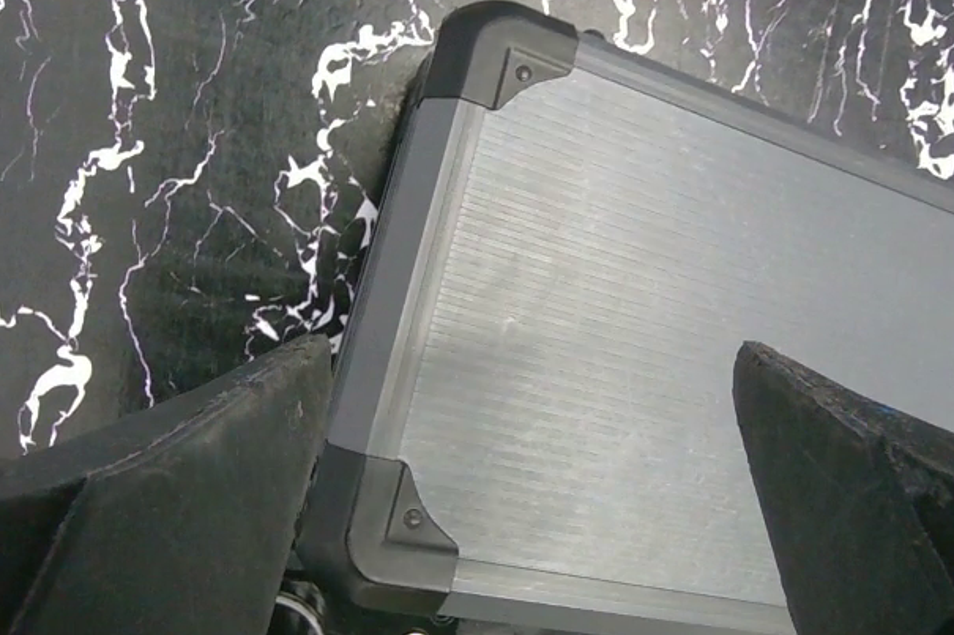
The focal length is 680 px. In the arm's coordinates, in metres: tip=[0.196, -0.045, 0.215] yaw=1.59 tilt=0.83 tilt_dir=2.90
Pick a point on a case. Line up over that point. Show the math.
Case: pixel (628, 226)
Where the gripper would land: (462, 303)
Gap right in the picture ≈ 0.063 m
Gap up in the picture ≈ 0.026 m
Picture right, in the arm's axes = (cos(yaw), sin(yaw)) = (cos(1.59), sin(1.59)) = (-0.019, 1.000)
Picture up, in the arm's axes = (-sin(yaw), cos(yaw)) = (-1.000, -0.019)
Move = gap right * picture right + gap up * picture up = 0.063 * (-0.019, 1.000) + 0.026 * (-1.000, -0.019) = (-0.027, 0.063) m
New position = tip + move = (0.196, -0.045) + (-0.027, 0.063) = (0.169, 0.018) m
Length of the move = sqrt((-0.027)^2 + 0.063^2) = 0.069 m
Lined up before moving (within 0.02 m)? 0.069 >= 0.02, so no
